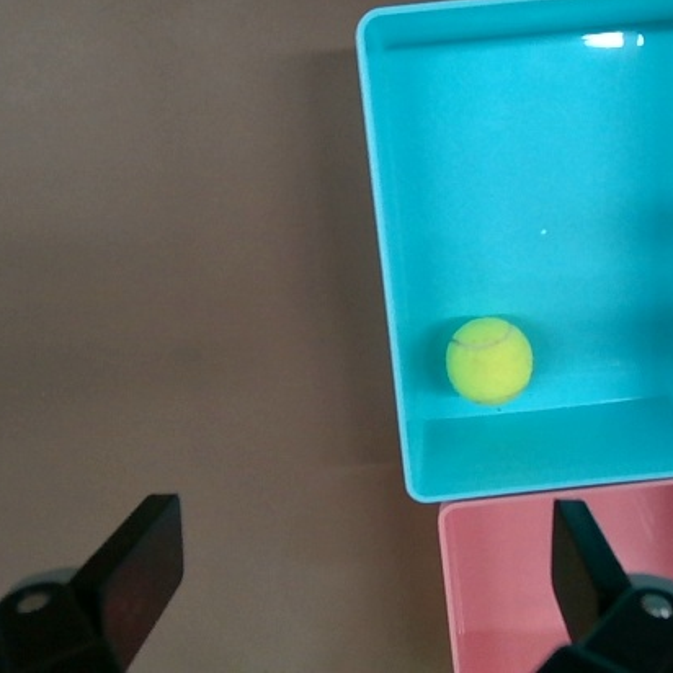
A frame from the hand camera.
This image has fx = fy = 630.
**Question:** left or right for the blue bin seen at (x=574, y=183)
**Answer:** Right for the blue bin seen at (x=574, y=183).

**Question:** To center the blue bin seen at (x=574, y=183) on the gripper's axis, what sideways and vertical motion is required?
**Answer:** The in-plane displacement from the gripper axis to the blue bin seen at (x=574, y=183) amounts to 0.14 m right and 0.10 m up.

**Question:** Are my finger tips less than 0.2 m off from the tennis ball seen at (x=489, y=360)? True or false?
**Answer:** false

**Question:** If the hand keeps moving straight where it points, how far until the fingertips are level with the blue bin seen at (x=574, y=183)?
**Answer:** About 0.34 m, forward only.

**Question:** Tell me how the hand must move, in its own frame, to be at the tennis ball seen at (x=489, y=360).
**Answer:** Go 0.07 m right, 0.03 m down and 0.30 m forward.

